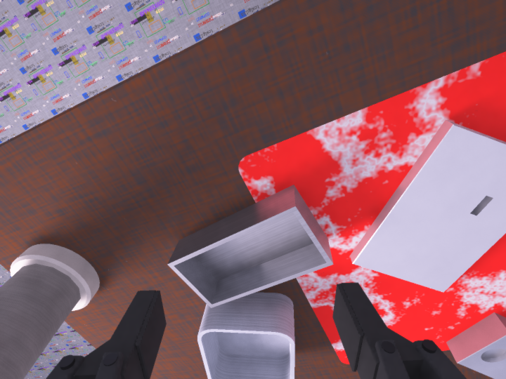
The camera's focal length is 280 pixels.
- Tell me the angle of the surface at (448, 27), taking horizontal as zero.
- 0 deg
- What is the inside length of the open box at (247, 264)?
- 12.3 cm
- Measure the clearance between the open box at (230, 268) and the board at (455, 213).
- 2.9 cm
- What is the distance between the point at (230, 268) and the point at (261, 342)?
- 13.1 cm
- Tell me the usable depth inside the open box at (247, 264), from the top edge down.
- 3.0 cm
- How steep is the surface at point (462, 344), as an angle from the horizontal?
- 90 deg
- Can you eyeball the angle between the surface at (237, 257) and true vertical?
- 90 deg
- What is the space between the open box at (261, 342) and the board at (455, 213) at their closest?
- 8.8 cm
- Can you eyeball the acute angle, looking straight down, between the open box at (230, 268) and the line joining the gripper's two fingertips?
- 32 deg
